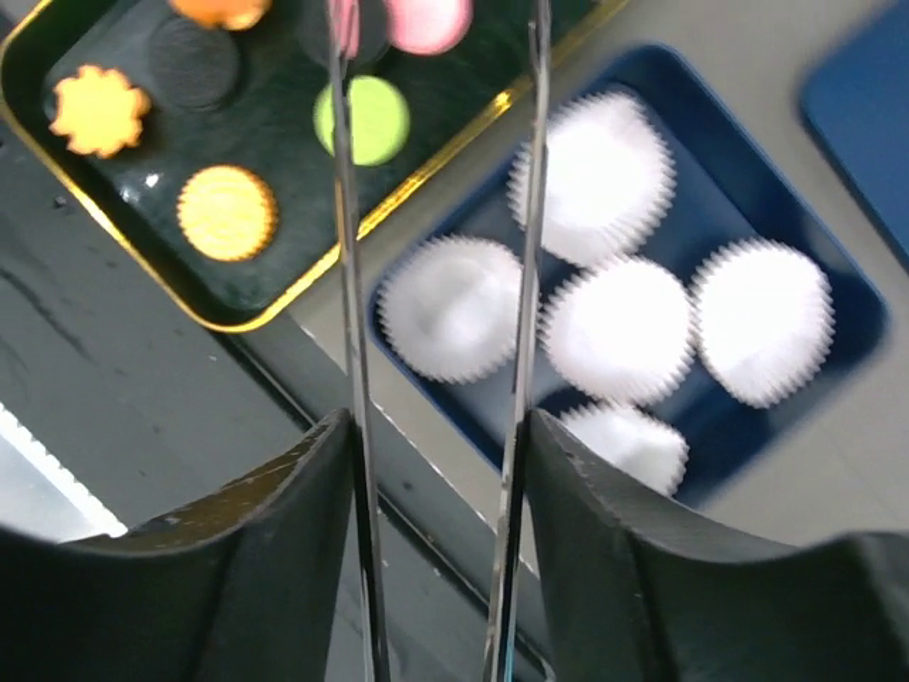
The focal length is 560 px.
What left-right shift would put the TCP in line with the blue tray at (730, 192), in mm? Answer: right by 150 millimetres
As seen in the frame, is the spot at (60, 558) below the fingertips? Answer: yes
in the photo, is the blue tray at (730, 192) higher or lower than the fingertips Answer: higher
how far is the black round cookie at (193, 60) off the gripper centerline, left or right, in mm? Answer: left by 124 millimetres
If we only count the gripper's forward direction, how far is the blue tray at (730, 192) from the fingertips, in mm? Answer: approximately 169 millimetres
